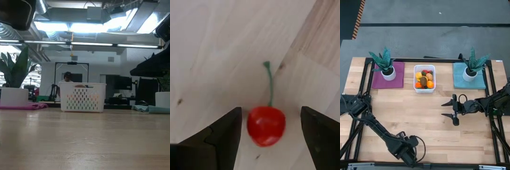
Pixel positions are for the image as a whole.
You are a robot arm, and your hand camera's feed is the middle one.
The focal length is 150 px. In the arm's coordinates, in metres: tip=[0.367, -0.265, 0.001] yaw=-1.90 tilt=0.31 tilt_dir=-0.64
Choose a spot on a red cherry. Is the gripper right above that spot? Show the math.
Red cherry: pixel (265, 125)
Where the gripper would land: (267, 113)
Error right in the image ~ -0.004 m
Error up in the image ~ -0.004 m
Image right, in the arm's axes = (cos(yaw), sin(yaw)) = (cos(-1.90), sin(-1.90)) = (-0.323, -0.946)
Image up, in the arm's axes = (-sin(yaw), cos(yaw)) = (0.946, -0.323)
Move = error right * image right + error up * image up = -0.004 * (-0.323, -0.946) + (-0.004) * (0.946, -0.323) = (-0.002, 0.005) m
Goal = tip + move = (0.367, -0.265) + (-0.002, 0.005) = (0.365, -0.260) m
Distance to move = sqrt((-0.002)**2 + 0.005**2) = 0.005 m
Lined up (within 0.02 m)? 0.005 < 0.02, so yes
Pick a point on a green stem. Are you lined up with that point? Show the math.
Green stem: pixel (271, 85)
Where the gripper would land: (267, 113)
Error right in the image ~ 0.003 m
Error up in the image ~ 0.019 m
Image right, in the arm's axes = (cos(yaw), sin(yaw)) = (cos(-1.90), sin(-1.90)) = (-0.323, -0.946)
Image up, in the arm's axes = (-sin(yaw), cos(yaw)) = (0.946, -0.323)
Move = error right * image right + error up * image up = 0.003 * (-0.323, -0.946) + 0.019 * (0.946, -0.323) = (0.017, -0.009) m
Goal = tip + move = (0.367, -0.265) + (0.017, -0.009) = (0.384, -0.274) m
Distance to move = sqrt(0.017**2 + (-0.009)**2) = 0.019 m
Lined up (within 0.02 m)? 0.019 < 0.02, so yes
